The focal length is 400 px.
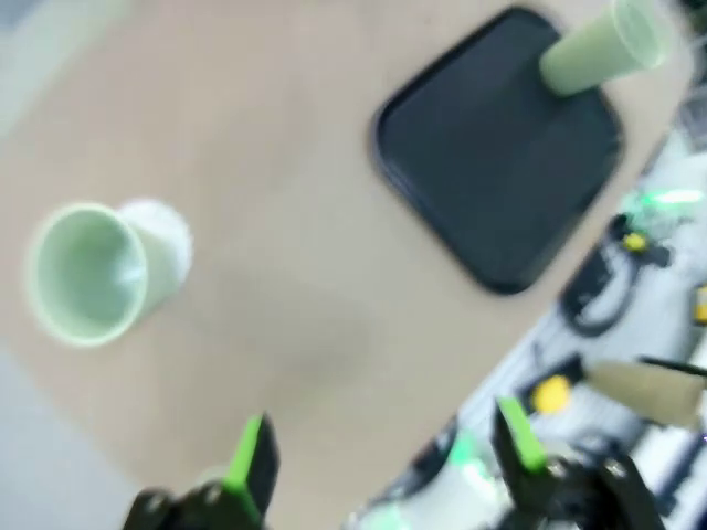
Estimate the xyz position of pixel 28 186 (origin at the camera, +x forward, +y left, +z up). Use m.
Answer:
(0.327, 0.348, 0.092)

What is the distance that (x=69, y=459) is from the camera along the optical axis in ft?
1.141

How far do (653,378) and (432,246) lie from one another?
0.446 metres

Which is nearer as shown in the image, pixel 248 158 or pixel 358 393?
pixel 248 158

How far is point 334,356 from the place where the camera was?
410 millimetres

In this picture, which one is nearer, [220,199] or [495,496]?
[220,199]

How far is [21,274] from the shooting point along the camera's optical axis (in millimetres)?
330

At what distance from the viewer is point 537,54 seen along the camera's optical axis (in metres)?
0.434

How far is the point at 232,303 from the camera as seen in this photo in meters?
0.385

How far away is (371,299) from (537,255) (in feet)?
0.693

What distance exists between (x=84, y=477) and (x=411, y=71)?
1.953ft

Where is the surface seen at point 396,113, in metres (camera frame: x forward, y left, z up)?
(0.403, -0.046, 0.167)

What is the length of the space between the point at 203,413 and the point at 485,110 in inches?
17.84

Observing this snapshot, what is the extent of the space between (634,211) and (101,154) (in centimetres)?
88.8

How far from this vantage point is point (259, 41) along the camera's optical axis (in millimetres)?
369

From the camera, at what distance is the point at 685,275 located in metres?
0.732

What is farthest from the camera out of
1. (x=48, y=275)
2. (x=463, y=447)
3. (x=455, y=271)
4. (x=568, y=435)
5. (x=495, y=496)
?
(x=568, y=435)

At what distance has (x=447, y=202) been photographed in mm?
423

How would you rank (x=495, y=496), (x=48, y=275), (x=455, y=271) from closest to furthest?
(x=48, y=275) → (x=455, y=271) → (x=495, y=496)

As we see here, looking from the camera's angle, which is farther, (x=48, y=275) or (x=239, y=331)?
(x=239, y=331)

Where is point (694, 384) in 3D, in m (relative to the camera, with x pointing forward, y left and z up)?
(0.437, -0.518, -0.171)

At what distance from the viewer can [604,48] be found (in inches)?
13.05

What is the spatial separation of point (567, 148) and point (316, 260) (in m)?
0.347
